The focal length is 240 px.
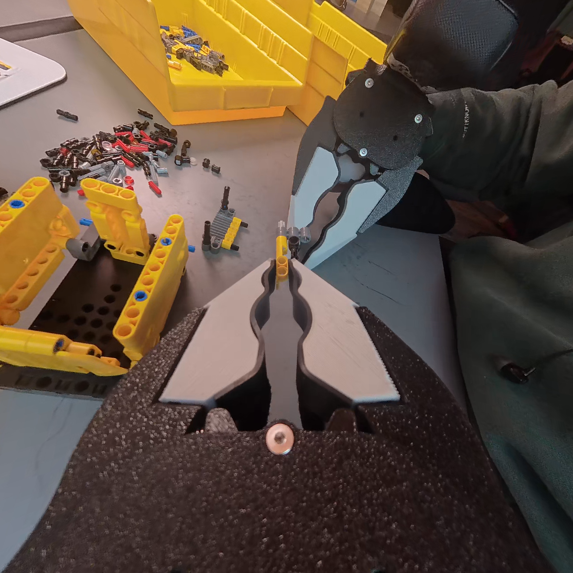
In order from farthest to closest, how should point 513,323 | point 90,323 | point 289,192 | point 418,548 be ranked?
point 289,192
point 513,323
point 90,323
point 418,548

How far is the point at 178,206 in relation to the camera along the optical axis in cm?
23.0

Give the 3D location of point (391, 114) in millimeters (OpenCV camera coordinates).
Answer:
(76, -126, 175)

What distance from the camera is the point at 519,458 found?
0.160 metres

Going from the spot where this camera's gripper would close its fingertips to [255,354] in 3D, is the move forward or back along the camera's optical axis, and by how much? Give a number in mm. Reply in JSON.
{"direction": "back", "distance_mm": 76}

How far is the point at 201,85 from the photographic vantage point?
259 millimetres

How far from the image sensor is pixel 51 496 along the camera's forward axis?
0.379 feet

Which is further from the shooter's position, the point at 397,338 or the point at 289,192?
the point at 289,192

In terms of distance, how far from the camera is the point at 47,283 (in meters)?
0.163

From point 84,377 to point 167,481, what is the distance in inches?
4.44

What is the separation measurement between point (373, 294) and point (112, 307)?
0.221m

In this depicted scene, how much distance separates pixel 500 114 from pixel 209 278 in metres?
0.350

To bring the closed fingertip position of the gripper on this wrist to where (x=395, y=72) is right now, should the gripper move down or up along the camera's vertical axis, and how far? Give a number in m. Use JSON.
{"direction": "up", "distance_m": 0.134}

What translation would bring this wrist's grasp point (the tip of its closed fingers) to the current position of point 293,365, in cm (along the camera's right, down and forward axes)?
(0.5, 7.5, 3.3)

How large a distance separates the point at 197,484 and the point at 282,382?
13.6cm

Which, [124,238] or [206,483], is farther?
[124,238]

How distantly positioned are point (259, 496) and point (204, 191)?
0.262 metres

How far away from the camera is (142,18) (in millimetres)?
221

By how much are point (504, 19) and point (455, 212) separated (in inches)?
81.47

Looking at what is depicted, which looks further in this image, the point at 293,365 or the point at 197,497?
the point at 293,365

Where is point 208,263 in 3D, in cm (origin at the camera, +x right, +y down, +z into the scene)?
(-6.8, -2.0, 20.9)

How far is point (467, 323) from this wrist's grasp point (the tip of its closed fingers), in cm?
19.1

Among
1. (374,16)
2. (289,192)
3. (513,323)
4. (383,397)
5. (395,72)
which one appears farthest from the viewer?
(374,16)

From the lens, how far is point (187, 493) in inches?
1.74

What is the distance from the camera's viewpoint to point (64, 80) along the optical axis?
0.896ft

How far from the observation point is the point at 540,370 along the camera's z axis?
0.166 meters

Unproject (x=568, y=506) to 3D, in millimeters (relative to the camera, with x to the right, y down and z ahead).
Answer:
(160, 125, 136)
